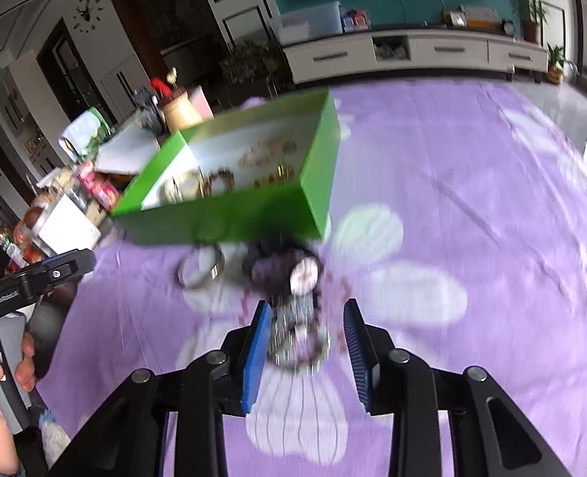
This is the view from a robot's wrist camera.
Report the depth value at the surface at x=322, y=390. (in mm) 162 mm
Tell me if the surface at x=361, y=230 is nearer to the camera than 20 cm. no
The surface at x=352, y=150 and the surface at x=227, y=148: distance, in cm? 21.7 cm
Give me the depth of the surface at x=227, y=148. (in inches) 16.6 in
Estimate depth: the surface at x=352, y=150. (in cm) 32.5 cm
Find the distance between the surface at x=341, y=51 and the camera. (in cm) 139.9 cm
